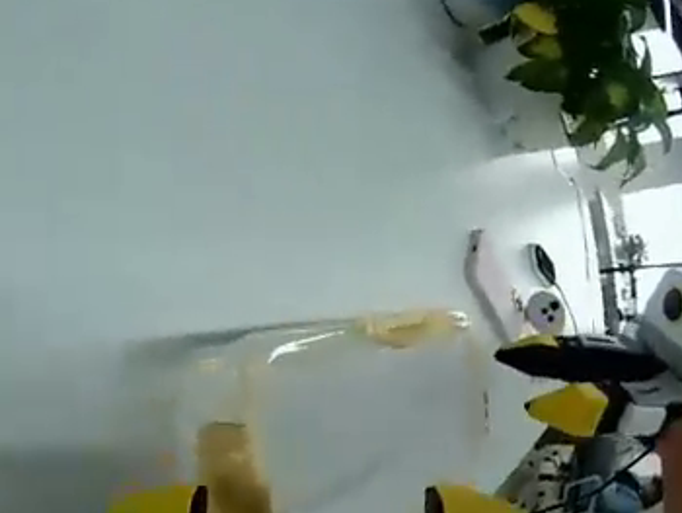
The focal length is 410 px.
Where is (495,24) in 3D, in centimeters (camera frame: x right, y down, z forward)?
(27.1, -40.8, 59.9)

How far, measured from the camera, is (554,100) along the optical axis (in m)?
0.515

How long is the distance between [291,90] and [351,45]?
0.113 m

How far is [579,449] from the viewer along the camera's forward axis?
2.159 m

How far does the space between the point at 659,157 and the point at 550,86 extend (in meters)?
4.388

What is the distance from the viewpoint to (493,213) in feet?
1.697

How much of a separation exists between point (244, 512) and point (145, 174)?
0.151m

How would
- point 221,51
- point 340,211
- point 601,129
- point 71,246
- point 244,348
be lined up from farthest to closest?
point 601,129
point 340,211
point 221,51
point 244,348
point 71,246

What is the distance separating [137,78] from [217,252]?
0.334 feet

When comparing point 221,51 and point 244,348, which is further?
point 221,51

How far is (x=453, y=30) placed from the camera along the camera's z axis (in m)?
0.587

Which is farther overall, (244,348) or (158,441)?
(244,348)

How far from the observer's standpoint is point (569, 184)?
1187 mm

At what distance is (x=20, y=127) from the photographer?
0.132 meters

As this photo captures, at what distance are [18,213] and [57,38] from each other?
0.307 ft

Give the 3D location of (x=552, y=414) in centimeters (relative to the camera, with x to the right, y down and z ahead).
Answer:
(11.6, 8.2, 19.1)

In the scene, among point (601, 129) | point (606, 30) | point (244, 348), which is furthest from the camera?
point (601, 129)

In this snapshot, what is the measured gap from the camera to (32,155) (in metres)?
0.135

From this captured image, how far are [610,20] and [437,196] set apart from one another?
383 millimetres

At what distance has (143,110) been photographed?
0.180m

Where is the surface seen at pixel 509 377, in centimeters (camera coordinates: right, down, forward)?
(21.8, 15.0, 48.0)

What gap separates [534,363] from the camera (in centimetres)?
25.6

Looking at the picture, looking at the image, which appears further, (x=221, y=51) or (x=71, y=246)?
(x=221, y=51)
